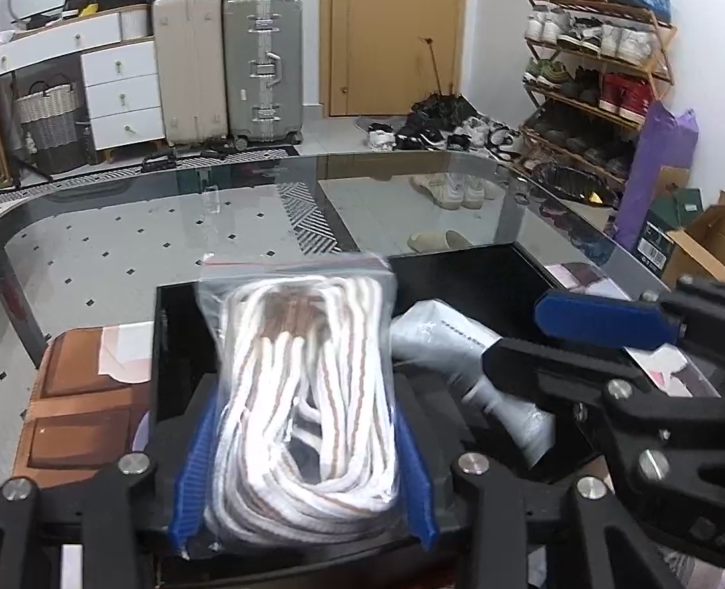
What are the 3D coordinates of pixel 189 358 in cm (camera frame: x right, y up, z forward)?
(-7.7, -3.0, 17.1)

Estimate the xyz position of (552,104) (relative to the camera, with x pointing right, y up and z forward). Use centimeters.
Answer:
(92.7, 87.0, 164.2)

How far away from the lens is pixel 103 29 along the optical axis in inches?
47.28

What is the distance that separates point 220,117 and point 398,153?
145.2 cm

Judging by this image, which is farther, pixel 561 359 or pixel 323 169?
pixel 323 169

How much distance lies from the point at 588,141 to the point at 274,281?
1.723 meters

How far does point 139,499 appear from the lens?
0.211ft

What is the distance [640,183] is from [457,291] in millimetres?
1384

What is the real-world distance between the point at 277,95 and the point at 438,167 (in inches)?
55.44

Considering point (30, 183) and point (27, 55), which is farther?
point (30, 183)

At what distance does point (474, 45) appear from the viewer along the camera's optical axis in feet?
7.270

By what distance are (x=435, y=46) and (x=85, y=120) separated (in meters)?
2.066

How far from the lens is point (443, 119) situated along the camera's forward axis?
207.9 cm

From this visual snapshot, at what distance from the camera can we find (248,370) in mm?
112

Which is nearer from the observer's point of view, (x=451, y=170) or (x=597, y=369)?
(x=597, y=369)

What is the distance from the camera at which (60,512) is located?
2.18 inches

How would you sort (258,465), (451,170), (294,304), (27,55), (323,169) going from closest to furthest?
(258,465), (294,304), (323,169), (451,170), (27,55)

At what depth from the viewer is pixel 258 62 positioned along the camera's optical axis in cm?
153.6

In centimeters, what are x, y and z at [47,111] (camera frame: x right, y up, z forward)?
(-142.5, 85.2, 133.6)

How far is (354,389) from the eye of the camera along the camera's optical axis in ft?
0.366

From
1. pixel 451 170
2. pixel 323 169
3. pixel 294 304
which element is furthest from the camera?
pixel 451 170

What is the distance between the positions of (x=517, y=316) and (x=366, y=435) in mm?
127

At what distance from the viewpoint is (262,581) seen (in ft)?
0.244
